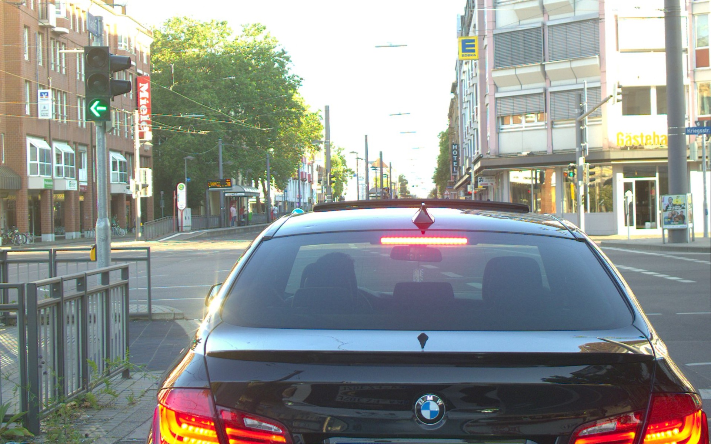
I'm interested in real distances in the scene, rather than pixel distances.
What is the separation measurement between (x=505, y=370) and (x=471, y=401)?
174 millimetres

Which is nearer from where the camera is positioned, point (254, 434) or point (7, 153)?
point (254, 434)

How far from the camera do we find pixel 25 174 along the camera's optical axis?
7421cm

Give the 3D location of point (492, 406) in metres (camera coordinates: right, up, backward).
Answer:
(0.36, -0.49, -3.28)

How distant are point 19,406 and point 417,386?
19.0 feet

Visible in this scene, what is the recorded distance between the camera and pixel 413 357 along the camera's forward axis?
3.59m

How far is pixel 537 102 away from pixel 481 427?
56973mm

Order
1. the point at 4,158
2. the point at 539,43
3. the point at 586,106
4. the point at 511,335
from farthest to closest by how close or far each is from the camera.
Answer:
the point at 4,158 > the point at 539,43 > the point at 586,106 > the point at 511,335

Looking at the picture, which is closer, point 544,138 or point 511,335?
point 511,335

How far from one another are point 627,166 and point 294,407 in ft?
179

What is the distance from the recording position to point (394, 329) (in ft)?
13.2

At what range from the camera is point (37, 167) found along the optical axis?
7560 cm

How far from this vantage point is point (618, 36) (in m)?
55.9

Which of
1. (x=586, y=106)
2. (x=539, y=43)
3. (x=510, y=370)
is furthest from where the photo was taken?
(x=539, y=43)

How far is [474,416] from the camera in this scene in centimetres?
322

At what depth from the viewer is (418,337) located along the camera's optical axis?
3.82 meters

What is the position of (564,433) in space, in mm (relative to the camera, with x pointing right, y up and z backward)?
(550, -558, -3294)

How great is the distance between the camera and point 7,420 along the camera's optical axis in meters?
7.77

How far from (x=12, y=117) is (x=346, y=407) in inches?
2887

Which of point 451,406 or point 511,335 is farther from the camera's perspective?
point 511,335

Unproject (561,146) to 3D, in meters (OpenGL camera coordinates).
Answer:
(9.64, 3.25, -58.53)

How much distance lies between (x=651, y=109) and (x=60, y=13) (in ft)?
123

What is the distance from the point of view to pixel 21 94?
2966 inches
